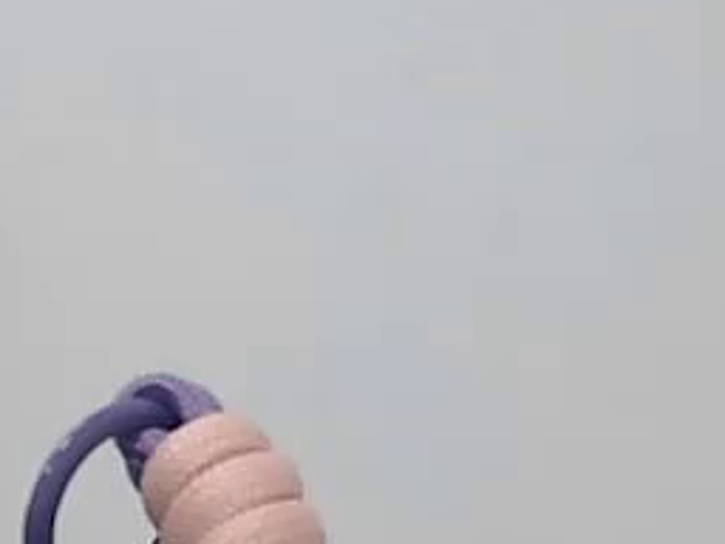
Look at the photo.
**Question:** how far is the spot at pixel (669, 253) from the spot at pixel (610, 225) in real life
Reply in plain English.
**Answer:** A string stretched from the spot at pixel (610, 225) to the spot at pixel (669, 253) would measure 2.5 cm.

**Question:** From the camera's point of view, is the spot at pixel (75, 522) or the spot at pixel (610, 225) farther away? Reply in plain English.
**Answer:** Depth comparison of the spot at pixel (610, 225) and the spot at pixel (75, 522): the farther is the spot at pixel (75, 522).

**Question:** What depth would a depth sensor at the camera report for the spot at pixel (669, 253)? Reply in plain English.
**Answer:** The camera sees the spot at pixel (669, 253) at a depth of 48.0 cm.

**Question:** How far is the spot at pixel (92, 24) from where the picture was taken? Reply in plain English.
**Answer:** The distance between the camera and the spot at pixel (92, 24) comes out to 55.6 cm.

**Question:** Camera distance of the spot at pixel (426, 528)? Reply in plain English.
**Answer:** The spot at pixel (426, 528) sits 51.8 cm from the camera.

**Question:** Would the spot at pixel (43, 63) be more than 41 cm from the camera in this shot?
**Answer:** yes

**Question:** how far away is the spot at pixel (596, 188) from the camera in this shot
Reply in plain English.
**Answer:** From the viewpoint of this photo, the spot at pixel (596, 188) is 48.9 cm away.

